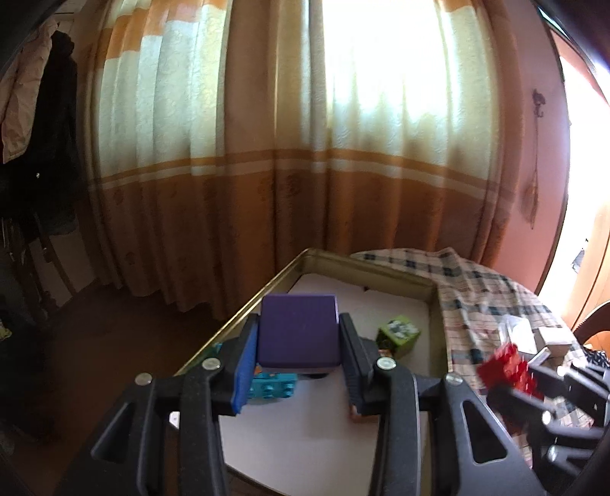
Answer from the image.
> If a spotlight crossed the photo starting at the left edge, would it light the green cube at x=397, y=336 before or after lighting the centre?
after
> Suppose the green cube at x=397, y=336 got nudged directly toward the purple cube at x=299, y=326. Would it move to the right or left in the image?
left
